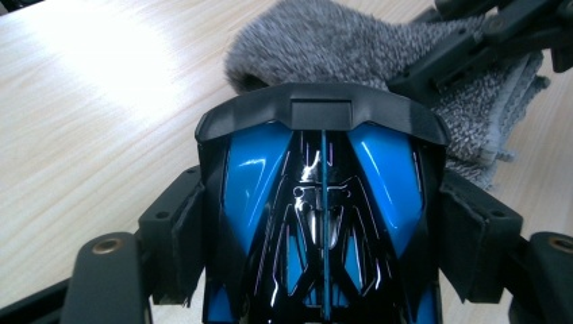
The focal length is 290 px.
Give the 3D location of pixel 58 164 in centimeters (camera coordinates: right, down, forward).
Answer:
(-15.7, 0.1, 20.0)

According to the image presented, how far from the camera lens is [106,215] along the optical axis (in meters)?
0.182

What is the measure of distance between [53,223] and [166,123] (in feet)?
0.315

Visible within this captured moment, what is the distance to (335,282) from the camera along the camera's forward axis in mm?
73

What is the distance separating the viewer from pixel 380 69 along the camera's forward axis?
0.478ft

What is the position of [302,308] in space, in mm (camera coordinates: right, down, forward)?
(4, 37, 73)

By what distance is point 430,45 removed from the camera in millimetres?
136

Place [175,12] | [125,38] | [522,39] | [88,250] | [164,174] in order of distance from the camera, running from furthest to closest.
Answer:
1. [175,12]
2. [125,38]
3. [164,174]
4. [522,39]
5. [88,250]

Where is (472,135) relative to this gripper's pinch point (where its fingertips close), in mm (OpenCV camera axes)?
(85, -21, 34)

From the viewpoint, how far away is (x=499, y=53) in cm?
12.1

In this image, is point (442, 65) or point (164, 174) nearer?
point (442, 65)

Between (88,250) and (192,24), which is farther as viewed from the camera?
(192,24)

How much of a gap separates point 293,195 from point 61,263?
0.165m

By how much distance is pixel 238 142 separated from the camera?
0.249 feet

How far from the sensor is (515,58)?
0.139m

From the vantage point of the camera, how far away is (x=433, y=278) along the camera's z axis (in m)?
0.074

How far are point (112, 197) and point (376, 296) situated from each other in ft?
0.583

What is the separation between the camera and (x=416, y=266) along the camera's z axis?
2.89 inches

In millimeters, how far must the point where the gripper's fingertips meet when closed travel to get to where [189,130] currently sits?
140

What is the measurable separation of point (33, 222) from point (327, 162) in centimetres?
19.7

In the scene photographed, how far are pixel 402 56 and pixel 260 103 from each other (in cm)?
10.0

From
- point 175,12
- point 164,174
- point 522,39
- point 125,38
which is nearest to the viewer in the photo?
point 522,39

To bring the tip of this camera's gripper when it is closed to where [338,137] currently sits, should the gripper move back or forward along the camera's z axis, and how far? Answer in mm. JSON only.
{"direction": "back", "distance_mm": 39}

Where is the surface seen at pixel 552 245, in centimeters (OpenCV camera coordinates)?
(5.1, 1.6, 5.6)

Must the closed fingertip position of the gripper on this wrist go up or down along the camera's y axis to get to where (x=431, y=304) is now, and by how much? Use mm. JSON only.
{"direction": "down", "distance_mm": 28}
